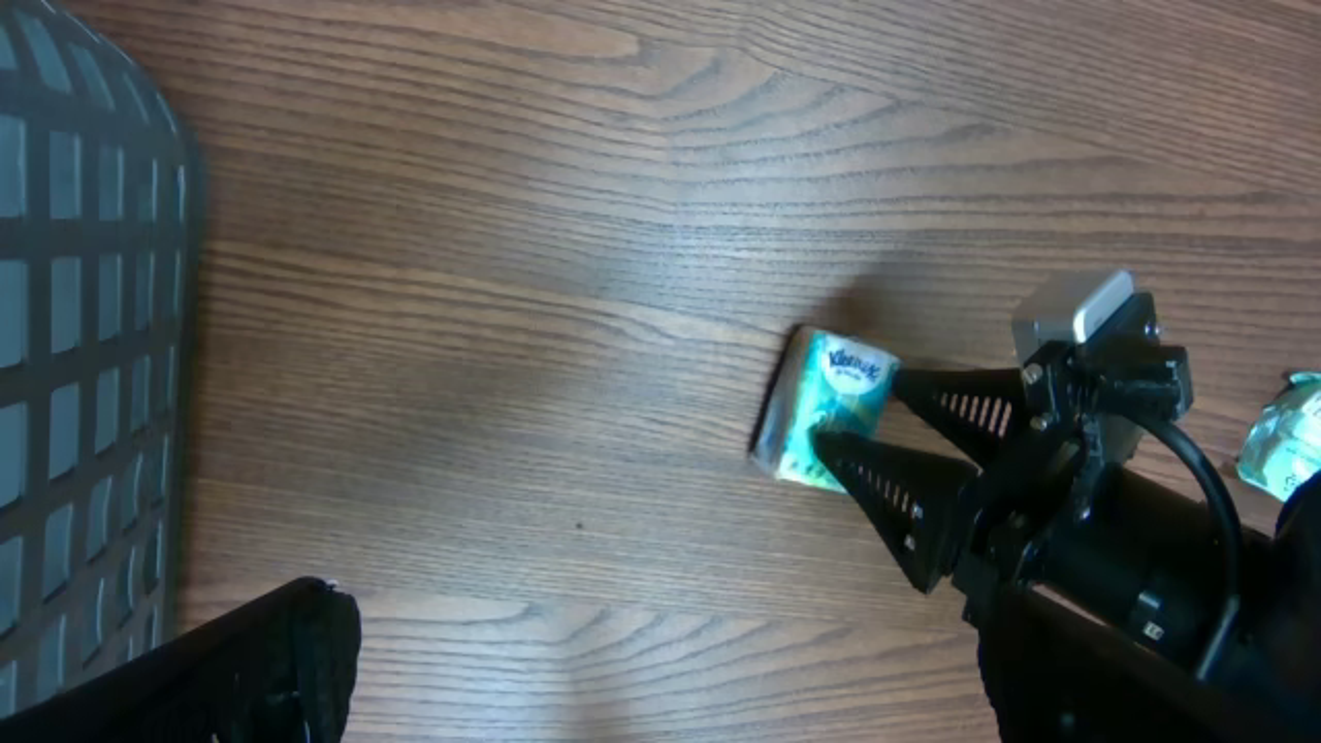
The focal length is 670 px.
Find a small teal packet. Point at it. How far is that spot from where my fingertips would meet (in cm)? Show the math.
Where the fingertips would meet: pixel (656, 611), depth: about 9.5 cm
Small teal packet: pixel (836, 372), depth: about 32.3 cm
Forward = object depth - fingertip depth = 32.3 - 9.5 = 22.8 cm
Right of the fingertips: about 8.5 cm
Down from the fingertips: about -3.4 cm
Distance = sqrt(forward^2 + right^2 + down^2) = sqrt(22.8^2 + 8.5^2 + (-3.4)^2) = 24.6 cm
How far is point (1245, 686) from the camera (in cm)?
21.2
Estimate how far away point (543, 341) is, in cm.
32.6
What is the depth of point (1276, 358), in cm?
39.5
